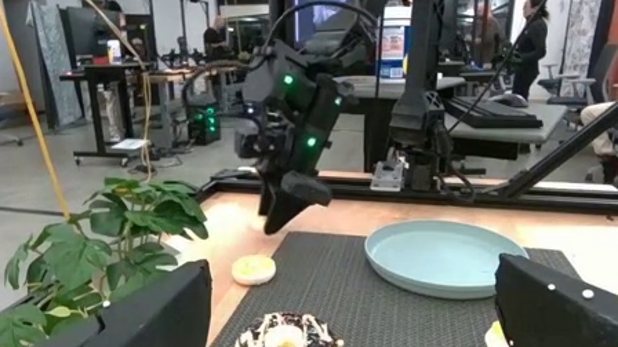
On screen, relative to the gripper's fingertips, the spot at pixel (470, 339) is lower.
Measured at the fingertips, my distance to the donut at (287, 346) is 0.264 meters.
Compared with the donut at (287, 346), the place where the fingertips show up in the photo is higher.
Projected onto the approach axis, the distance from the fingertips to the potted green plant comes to 0.225 meters.
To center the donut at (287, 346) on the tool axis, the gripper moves 0.027 meters to the left and 0.180 meters down.
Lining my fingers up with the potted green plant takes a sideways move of 0.182 meters to the left.
